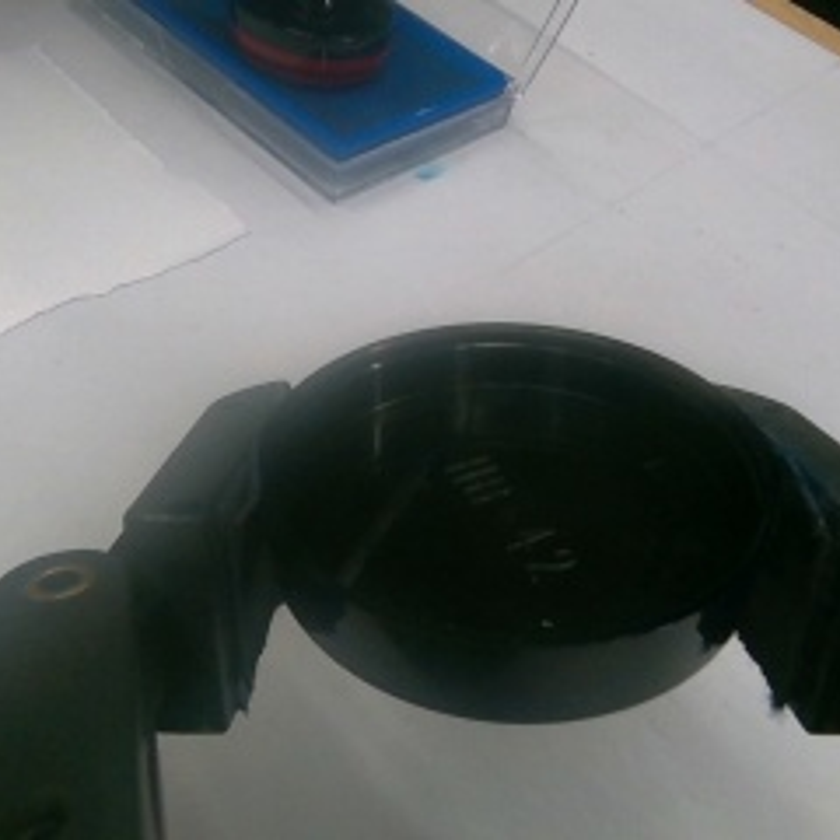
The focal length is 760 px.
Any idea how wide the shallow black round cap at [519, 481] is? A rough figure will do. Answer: 6 cm
